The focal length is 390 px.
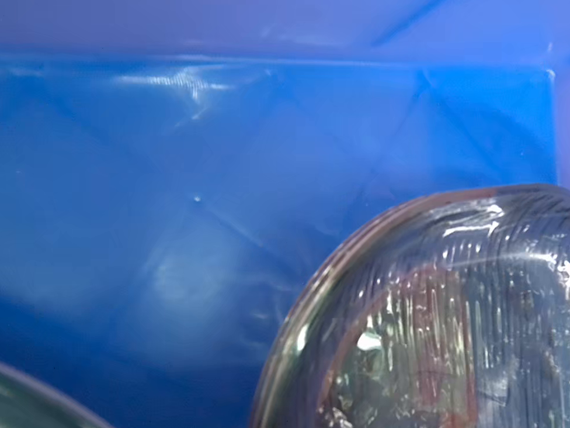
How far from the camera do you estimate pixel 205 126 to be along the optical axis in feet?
0.34

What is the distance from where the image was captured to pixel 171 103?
0.10 metres

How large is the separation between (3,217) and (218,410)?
5.8 cm

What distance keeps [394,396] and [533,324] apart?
0.06m

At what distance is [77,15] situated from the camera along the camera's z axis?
78mm

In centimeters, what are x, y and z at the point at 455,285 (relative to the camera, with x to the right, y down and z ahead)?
(4.8, 1.9, 10.3)

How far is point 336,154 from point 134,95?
0.162 ft

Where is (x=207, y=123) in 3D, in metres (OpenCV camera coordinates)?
(-0.017, -0.020, 0.102)

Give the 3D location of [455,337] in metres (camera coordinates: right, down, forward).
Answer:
(0.049, 0.034, 0.105)

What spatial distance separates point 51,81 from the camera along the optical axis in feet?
0.30

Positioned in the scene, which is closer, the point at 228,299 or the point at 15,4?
the point at 15,4

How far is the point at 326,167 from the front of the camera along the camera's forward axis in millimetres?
112

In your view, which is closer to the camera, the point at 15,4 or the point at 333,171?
the point at 15,4

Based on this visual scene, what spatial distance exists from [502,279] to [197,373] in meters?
0.09

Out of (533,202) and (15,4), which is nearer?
(15,4)

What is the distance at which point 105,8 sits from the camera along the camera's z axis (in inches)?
3.03

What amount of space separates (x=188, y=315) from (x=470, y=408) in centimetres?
8.6

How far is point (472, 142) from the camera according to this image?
13.0 cm

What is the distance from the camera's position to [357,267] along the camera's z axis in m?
0.09

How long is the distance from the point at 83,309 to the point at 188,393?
29mm

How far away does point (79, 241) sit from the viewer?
0.305ft
